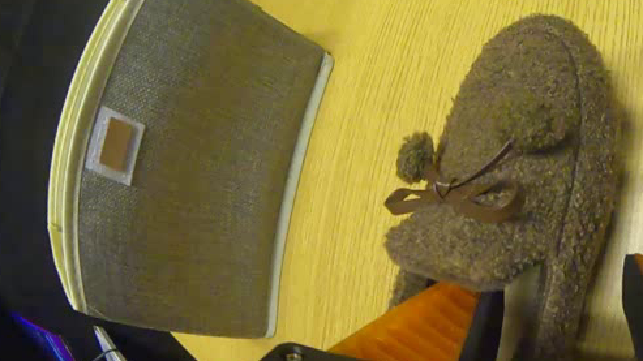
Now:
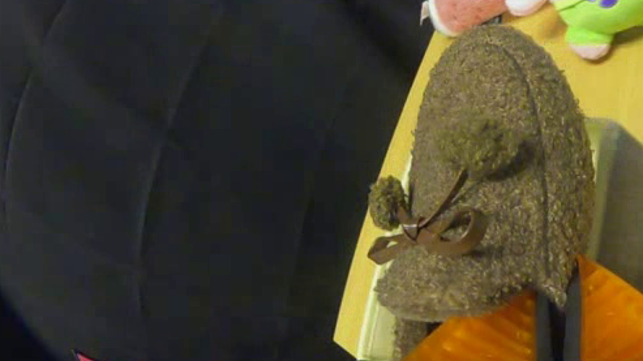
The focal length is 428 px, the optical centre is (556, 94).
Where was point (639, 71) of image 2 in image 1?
out of view
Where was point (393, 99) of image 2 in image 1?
hidden
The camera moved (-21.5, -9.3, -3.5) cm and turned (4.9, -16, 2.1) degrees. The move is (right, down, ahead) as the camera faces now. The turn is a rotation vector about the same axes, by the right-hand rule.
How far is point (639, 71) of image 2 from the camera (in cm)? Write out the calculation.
Match in image 1: out of view, so can't triangulate
Depth ≈ 48.5 cm
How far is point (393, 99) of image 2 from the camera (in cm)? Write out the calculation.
Match in image 1: hidden, so can't triangulate
Depth ≈ 109.4 cm
